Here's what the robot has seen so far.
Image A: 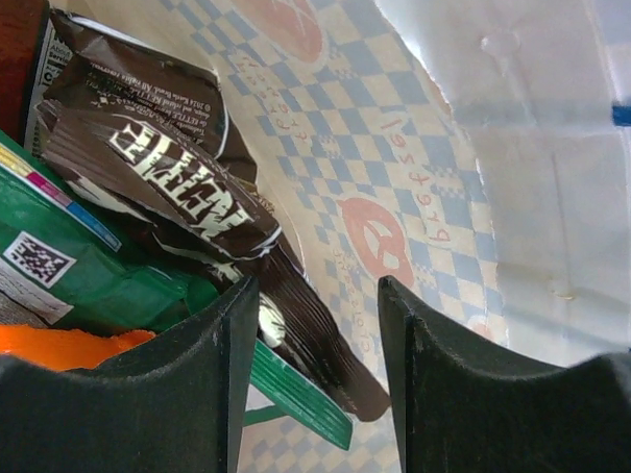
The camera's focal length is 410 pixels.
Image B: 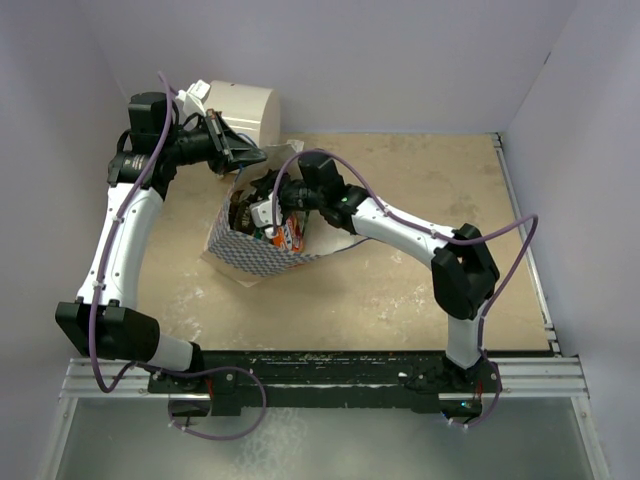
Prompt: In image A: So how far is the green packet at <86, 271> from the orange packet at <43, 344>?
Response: 2.1 centimetres

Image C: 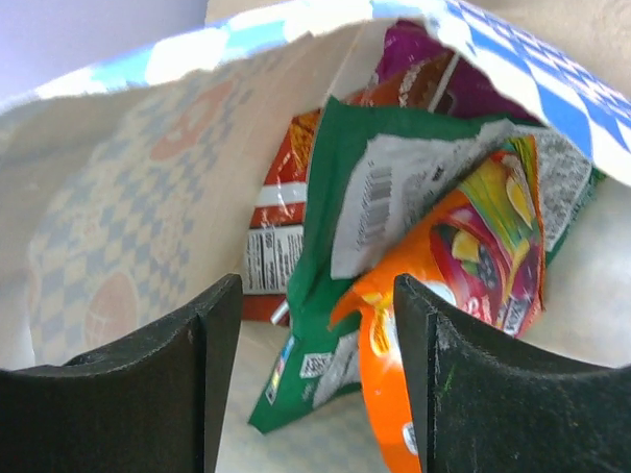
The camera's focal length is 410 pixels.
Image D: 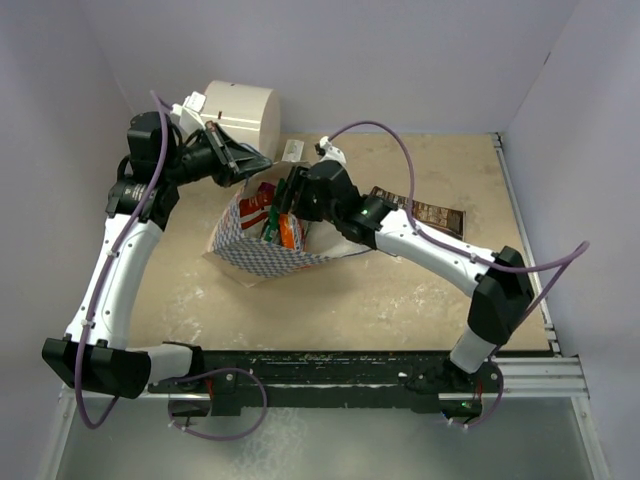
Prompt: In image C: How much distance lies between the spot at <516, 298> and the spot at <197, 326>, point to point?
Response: 17.5 centimetres

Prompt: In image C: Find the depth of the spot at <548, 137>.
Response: 23.2 centimetres

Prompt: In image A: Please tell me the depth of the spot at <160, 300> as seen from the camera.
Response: 12.2 centimetres

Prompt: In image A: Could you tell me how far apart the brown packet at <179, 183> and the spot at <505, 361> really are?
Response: 9.4 centimetres

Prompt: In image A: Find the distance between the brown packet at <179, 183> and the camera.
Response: 11.8 centimetres

